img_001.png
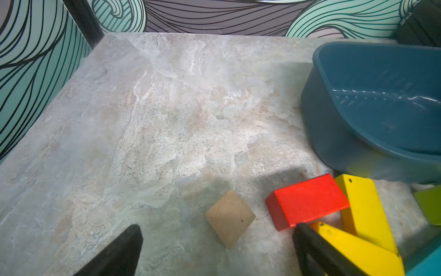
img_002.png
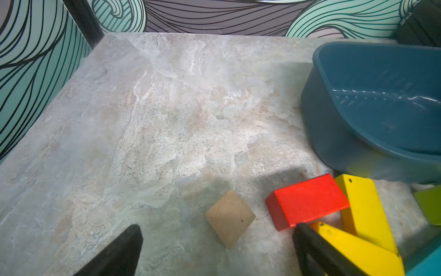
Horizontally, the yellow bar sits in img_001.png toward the right.
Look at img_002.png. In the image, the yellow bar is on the right.
